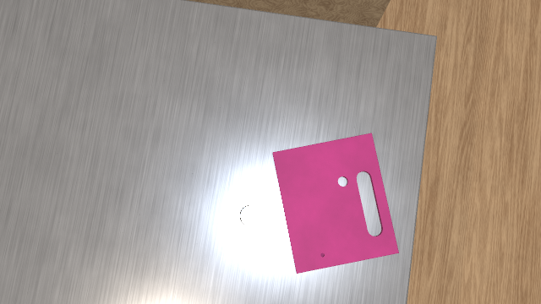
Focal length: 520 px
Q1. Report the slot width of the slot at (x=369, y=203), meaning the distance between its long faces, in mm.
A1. 18

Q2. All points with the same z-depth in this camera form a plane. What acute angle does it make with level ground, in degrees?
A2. 8

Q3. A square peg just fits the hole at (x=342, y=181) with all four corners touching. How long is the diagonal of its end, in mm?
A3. 12

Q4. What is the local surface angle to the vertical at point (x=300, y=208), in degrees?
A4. 90

